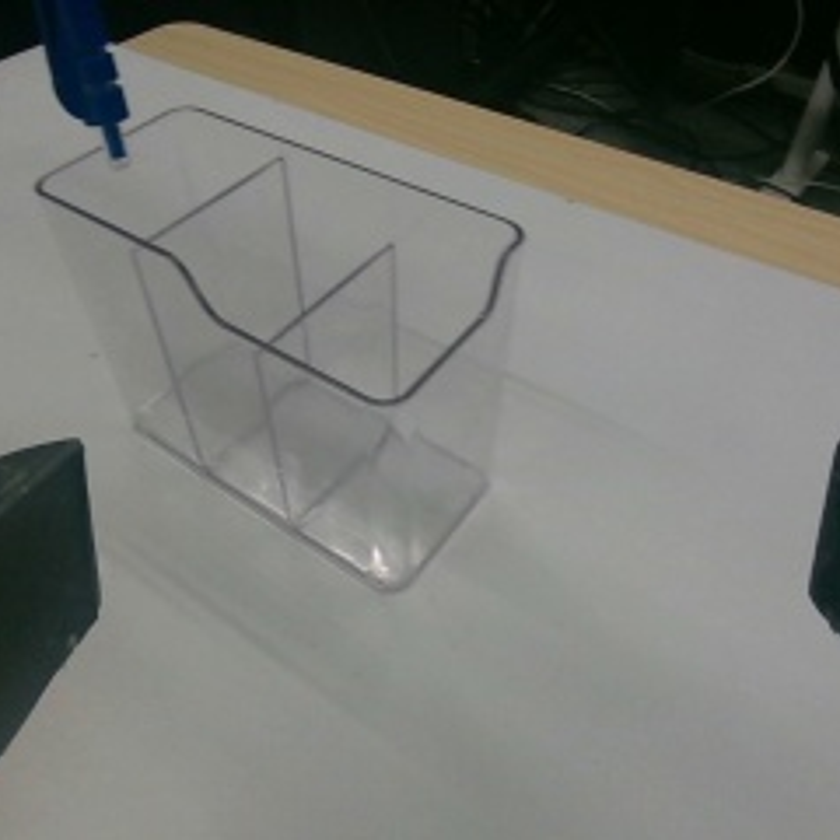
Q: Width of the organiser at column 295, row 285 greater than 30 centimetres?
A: Nope.
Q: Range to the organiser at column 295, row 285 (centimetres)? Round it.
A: 26 centimetres.
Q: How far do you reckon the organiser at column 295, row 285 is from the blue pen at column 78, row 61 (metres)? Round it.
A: 0.10 metres.
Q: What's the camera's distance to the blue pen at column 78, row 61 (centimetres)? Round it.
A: 18 centimetres.
